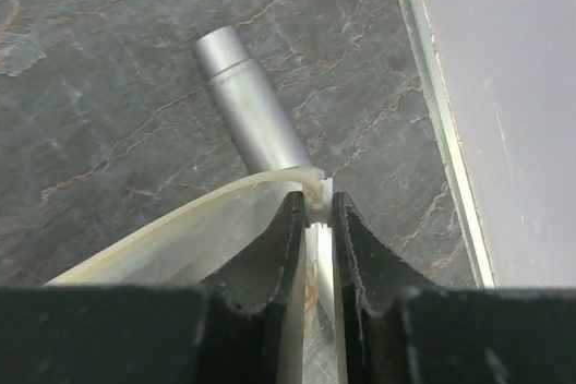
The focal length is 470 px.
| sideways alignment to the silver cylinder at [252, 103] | 0.036 m to the left |
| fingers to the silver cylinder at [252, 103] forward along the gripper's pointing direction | 0.090 m |
